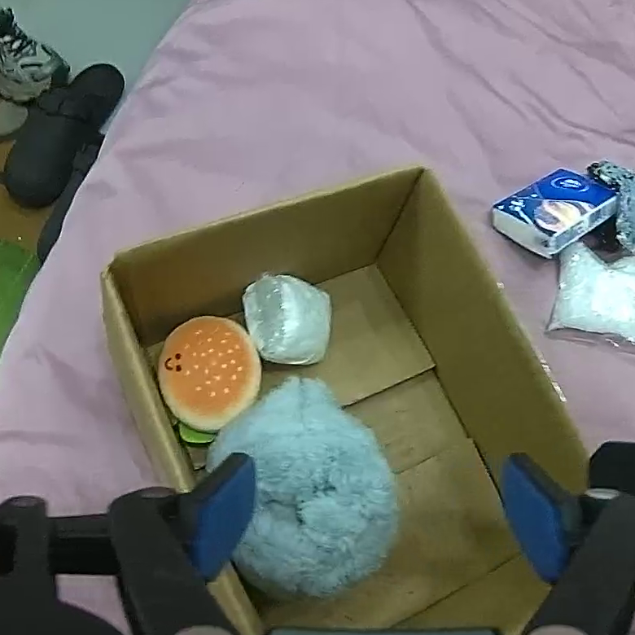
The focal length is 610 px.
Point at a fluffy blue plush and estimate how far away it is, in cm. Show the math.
Position in the image: (307, 503)
Edges: (252, 405), (354, 584)
Size in pixels = sqrt((354 - 252)^2 + (584 - 405)^2) = 206 px
Physical size: about 8.8 cm
Depth = focal length * physical size / size in pixels = 610 * 8.8 / 206 = 26.1 cm
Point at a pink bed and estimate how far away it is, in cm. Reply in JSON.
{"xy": [356, 88], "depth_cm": 41.1}
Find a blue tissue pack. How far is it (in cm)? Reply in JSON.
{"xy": [555, 210], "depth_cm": 37.2}
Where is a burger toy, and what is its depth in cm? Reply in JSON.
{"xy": [209, 373], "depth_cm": 27.2}
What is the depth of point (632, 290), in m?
0.373
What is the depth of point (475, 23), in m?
0.465
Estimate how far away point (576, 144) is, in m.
0.442
